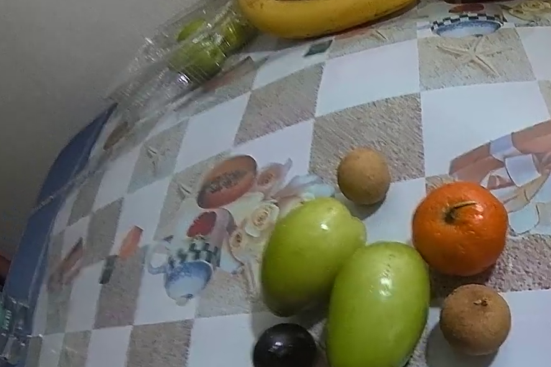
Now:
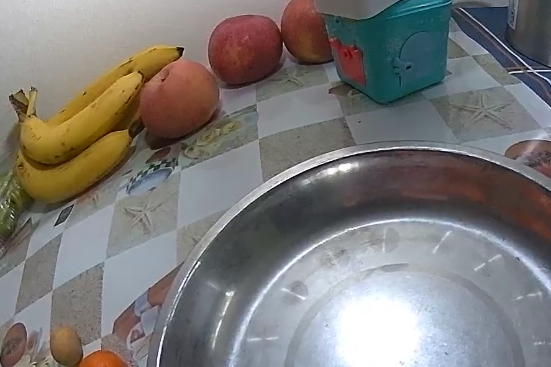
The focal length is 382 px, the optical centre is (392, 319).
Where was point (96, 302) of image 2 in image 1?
[412, 133]
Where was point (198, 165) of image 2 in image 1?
[538, 28]
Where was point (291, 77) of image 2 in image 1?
out of view
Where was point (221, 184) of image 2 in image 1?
out of view
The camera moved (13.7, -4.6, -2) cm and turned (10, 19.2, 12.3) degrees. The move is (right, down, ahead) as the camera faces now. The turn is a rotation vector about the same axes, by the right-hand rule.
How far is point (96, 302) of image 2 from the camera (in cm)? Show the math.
In image 1: (412, 133)
Lens distortion: too large to triangulate
Depth by eye ≈ 20.8 cm
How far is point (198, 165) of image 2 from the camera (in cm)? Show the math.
In image 1: (538, 28)
Lens distortion: too large to triangulate
Depth by eye ≈ 24.9 cm
